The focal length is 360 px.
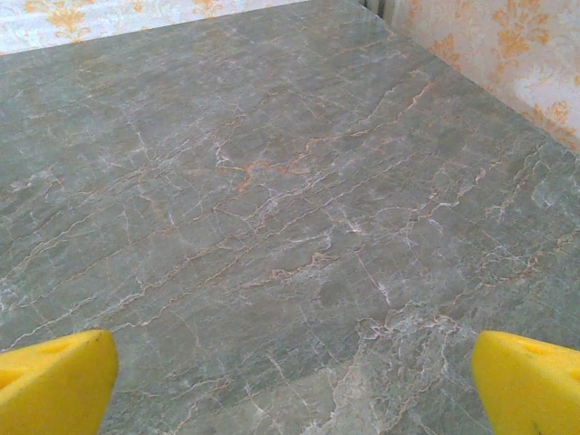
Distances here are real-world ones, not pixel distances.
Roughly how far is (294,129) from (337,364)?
6.64 inches

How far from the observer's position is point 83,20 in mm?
361

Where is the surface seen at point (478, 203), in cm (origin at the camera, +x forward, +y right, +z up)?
(21.0, 11.0, 0.7)

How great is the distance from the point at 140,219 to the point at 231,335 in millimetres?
93

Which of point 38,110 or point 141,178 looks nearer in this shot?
point 141,178

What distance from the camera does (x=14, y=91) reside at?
306mm

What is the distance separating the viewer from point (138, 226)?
205mm

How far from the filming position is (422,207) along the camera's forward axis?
8.23 inches

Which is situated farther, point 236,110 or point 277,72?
point 277,72

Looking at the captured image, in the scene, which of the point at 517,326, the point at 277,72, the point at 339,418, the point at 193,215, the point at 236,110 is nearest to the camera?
the point at 339,418

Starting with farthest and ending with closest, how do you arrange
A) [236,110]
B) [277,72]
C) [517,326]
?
1. [277,72]
2. [236,110]
3. [517,326]

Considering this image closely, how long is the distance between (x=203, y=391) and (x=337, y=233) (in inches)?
4.02

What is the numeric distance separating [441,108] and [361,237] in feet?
0.484

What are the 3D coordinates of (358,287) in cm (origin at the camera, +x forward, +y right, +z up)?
(17.5, 3.2, -3.6)

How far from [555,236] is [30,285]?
0.281 m

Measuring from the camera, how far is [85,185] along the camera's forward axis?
22.7cm

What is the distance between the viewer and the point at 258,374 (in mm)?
150

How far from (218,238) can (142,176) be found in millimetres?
77

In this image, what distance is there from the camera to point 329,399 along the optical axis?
5.63 inches

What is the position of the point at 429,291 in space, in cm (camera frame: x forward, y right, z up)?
(17.3, 6.6, -3.8)

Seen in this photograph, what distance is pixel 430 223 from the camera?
0.201 m

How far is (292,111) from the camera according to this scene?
0.905ft
